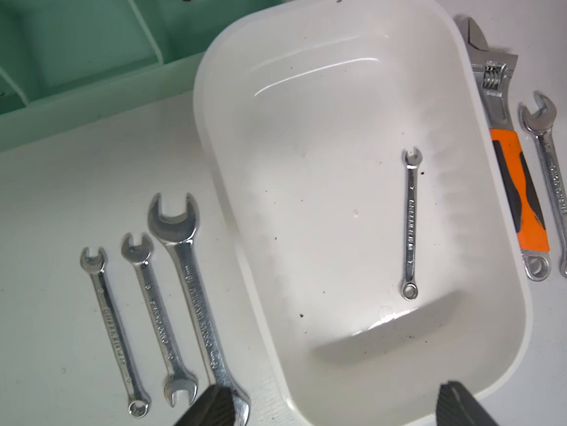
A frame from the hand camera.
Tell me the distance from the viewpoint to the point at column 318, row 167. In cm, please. 24.9 centimeters
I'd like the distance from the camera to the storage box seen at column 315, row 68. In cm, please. 24.8 centimeters
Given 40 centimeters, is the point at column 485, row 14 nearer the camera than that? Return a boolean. True
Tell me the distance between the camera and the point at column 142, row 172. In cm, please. 26.0 centimeters
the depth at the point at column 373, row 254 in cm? 24.8 centimeters
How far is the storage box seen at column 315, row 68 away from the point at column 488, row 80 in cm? 13.5 centimeters
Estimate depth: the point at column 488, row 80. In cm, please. 23.1 centimeters
